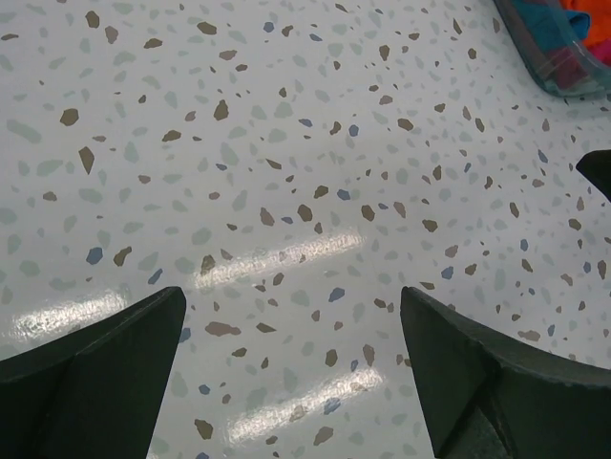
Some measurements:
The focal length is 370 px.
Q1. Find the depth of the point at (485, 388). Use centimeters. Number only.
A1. 7.9

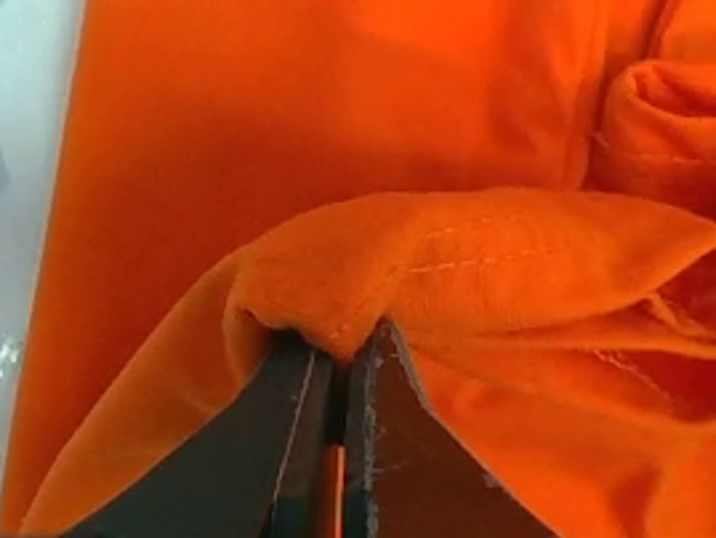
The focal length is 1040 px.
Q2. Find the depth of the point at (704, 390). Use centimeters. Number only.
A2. 19.0

